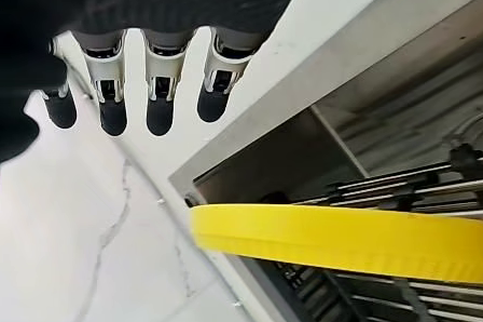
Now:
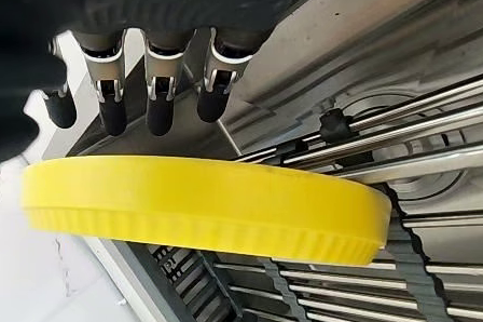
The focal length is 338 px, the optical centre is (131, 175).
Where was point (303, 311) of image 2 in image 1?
[434, 321]
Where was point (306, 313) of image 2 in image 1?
out of view
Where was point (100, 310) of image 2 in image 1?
[217, 311]
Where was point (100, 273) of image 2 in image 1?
[216, 278]
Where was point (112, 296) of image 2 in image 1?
[227, 298]
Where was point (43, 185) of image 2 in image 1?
[213, 215]
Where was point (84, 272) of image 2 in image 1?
[201, 276]
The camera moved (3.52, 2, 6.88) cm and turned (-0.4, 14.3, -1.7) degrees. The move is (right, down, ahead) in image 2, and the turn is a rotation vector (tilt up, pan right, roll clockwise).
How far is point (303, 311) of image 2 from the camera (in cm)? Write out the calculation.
Same point in image 1: (434, 321)
Lens distortion: small
Corrected for the turn = (434, 321) rotated by (0.4, -14.3, 1.7) degrees = (304, 302)
Parallax in y = 302 - 311 = -9 px, too small to triangulate
Depth by eye: about 32.6 cm
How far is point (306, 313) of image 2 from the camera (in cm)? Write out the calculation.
Same point in image 1: out of view, so can't triangulate
Depth by eye: about 32.5 cm
